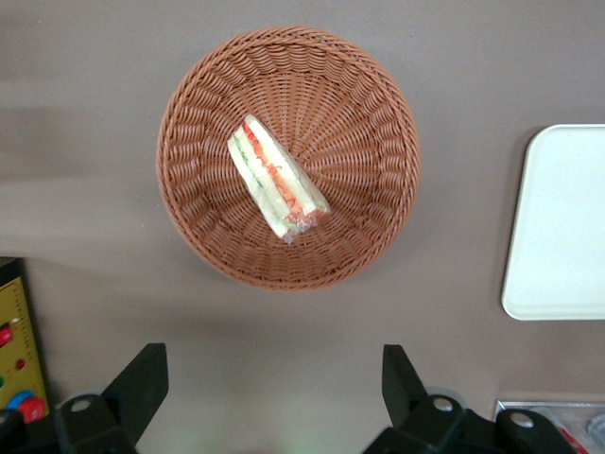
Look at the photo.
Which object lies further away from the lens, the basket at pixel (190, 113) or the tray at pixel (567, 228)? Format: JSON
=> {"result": "tray"}
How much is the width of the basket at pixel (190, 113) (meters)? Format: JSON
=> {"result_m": 0.288}
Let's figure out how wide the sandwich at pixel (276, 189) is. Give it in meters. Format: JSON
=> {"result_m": 0.056}
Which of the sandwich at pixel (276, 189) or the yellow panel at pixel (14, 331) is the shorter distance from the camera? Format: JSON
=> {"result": "sandwich"}
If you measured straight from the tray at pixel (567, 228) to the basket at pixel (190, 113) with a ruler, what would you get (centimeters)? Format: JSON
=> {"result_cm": 49.7}
